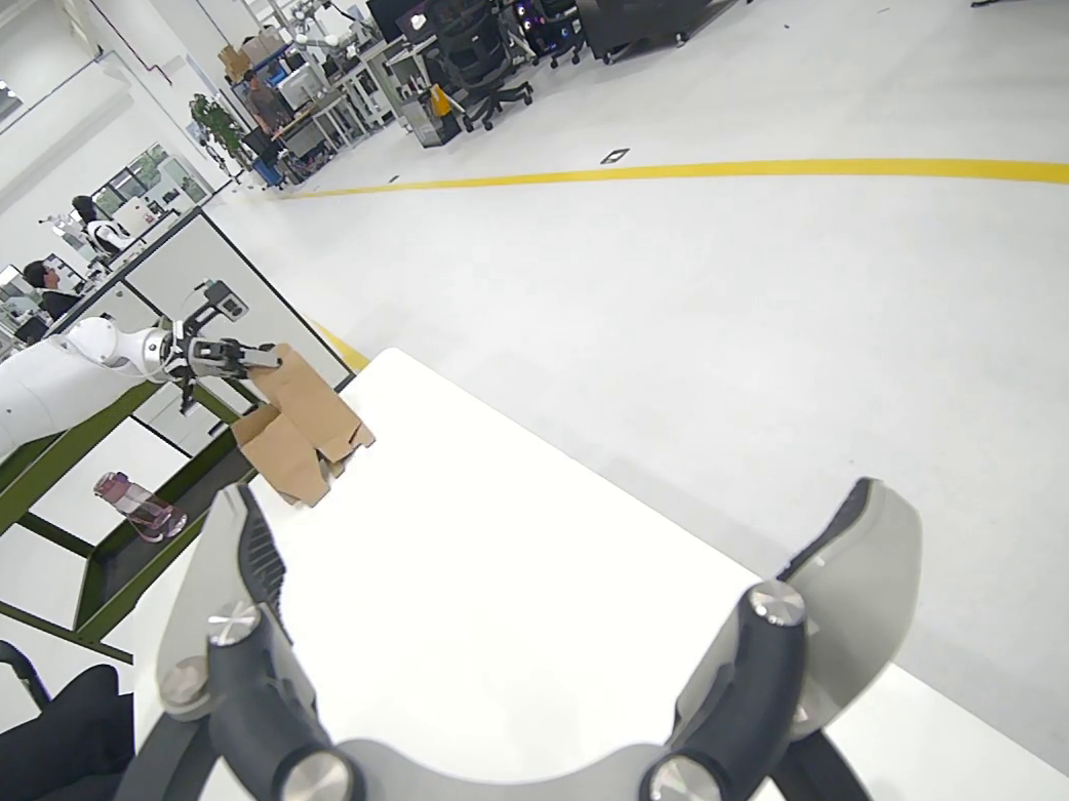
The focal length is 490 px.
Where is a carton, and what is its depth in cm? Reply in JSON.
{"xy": [303, 436], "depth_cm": 65.9}
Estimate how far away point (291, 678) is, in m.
0.075
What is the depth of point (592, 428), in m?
1.356
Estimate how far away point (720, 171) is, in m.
1.827
